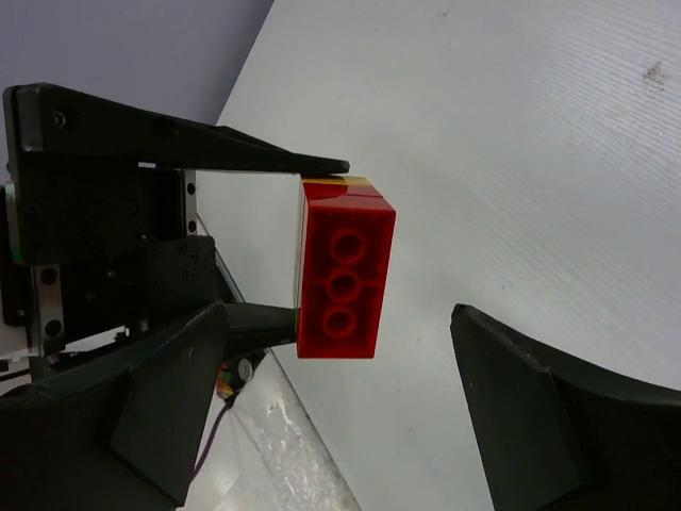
How far back from the lens is the point at (439,134)?
Options: 38.7 cm | 61.7 cm | 156.9 cm | 98.4 cm
38.7 cm
Quick one: depth of the point at (591,440)?
Options: 6.6 cm | 3.1 cm | 14.0 cm
6.6 cm
Which of these two is further from the camera: the point at (190,468), the point at (525,393)?
Options: the point at (190,468) | the point at (525,393)
the point at (190,468)
Which has more distance from the camera: the point at (530,363) or the point at (415,396)?
Options: the point at (530,363) | the point at (415,396)
the point at (415,396)
depth from camera for the point at (375,133)
Options: 26.8 cm | 72.4 cm | 44.0 cm | 16.3 cm
44.0 cm
